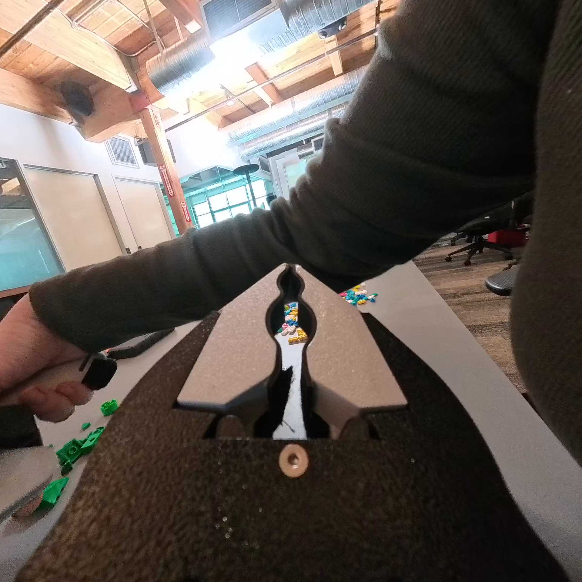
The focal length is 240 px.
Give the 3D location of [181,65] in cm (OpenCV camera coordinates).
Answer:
(-110.2, -226.7, 245.6)

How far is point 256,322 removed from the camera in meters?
0.091

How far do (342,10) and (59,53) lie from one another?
2777mm

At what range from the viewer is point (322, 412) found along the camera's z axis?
2.95 inches

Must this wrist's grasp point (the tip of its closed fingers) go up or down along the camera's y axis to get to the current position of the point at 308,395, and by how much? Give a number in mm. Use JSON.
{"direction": "down", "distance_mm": 48}

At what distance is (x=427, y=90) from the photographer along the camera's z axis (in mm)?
129

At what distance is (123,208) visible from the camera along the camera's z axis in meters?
4.217

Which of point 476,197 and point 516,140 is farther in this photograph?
point 476,197

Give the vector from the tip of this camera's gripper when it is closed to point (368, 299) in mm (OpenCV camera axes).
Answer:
(149, 32, 321)

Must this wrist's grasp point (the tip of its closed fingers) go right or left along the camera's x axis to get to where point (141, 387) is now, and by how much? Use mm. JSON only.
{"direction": "left", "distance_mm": 42}

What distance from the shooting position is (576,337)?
0.092 m

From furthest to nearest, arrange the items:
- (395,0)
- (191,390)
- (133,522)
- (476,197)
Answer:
1. (395,0)
2. (476,197)
3. (191,390)
4. (133,522)

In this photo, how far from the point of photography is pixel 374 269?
0.218 m

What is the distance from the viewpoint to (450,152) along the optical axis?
0.471ft

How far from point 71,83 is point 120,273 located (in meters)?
4.962

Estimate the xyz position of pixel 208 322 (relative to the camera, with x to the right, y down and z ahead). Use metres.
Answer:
(-0.031, 0.012, 0.090)

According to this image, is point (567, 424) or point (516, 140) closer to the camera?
point (567, 424)

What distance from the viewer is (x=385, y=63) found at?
0.453ft

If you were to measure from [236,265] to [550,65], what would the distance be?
0.658 ft

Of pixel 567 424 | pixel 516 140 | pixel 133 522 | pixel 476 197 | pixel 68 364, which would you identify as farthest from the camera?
pixel 68 364

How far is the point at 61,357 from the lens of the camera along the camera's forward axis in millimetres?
201

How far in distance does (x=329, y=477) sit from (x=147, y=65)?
3.727 meters

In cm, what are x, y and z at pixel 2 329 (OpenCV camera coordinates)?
(-21.2, 2.8, 17.9)

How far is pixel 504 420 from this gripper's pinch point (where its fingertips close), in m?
0.183

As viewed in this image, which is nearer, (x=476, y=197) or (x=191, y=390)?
(x=191, y=390)

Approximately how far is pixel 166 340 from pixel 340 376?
1.723ft

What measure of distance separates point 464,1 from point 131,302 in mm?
275
